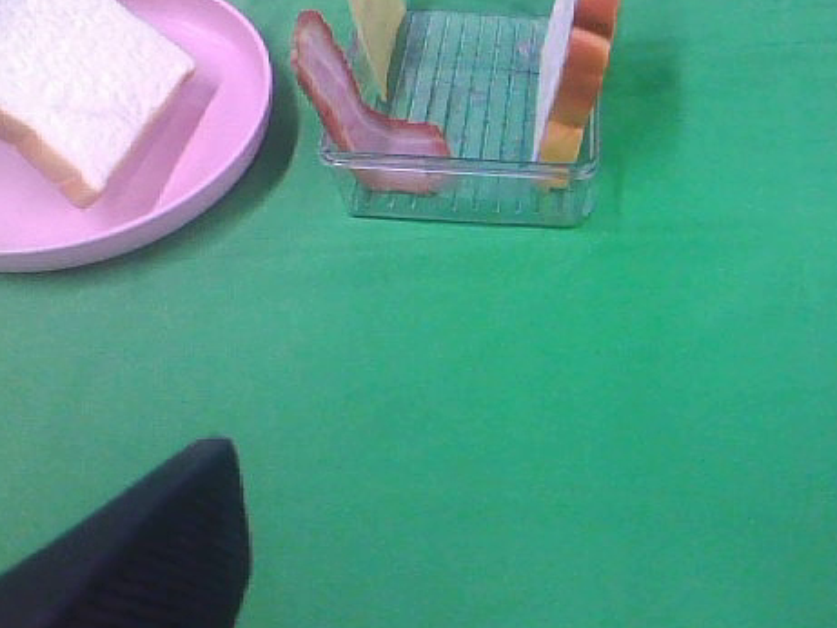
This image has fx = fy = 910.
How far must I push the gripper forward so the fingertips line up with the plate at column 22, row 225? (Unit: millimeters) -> Around 322 millimeters.
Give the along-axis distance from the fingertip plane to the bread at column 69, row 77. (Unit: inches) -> Around 13.6 inches.
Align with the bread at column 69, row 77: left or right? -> Left.
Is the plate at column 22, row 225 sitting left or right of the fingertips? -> Left.
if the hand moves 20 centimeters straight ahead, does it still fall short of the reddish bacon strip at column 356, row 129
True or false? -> True.
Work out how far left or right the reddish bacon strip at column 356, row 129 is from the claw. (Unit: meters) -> 0.086 meters to the left.
